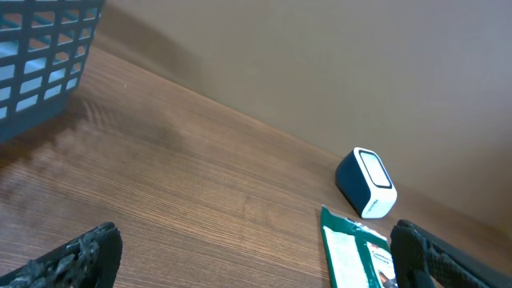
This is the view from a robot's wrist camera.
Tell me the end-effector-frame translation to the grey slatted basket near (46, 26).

Left 183 millimeters, up 66 millimeters, forward 176 millimeters

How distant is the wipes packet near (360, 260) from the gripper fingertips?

About 330 millimeters

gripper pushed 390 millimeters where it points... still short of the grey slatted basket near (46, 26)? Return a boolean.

False

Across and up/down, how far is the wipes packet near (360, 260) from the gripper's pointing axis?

Right 146 millimeters, down 233 millimeters

